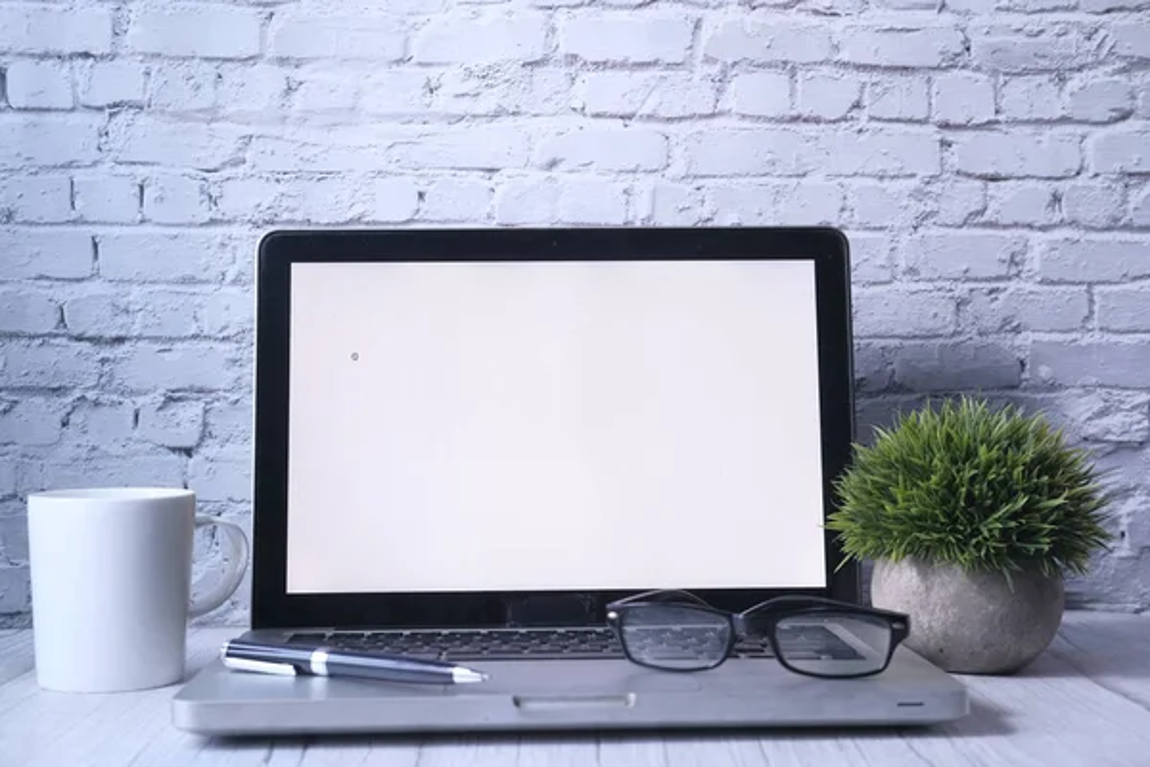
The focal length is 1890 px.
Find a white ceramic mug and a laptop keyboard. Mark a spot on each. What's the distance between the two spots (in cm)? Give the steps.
White ceramic mug: at (117, 585), depth: about 91.8 cm
Laptop keyboard: at (562, 643), depth: about 94.6 cm
Difference across the image: about 21.8 cm
Depth difference = 94.6 - 91.8 = 2.8 cm
Distance = sqrt(difference across the image^2 + depth difference^2) = sqrt(21.8^2 + 2.8^2) = 22.0 cm
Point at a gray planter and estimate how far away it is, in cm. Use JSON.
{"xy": [970, 614], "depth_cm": 93.6}
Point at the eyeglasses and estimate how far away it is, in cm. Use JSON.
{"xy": [758, 633], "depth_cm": 86.7}
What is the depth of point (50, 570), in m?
0.919
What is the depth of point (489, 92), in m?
1.159
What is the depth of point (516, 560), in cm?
101.7
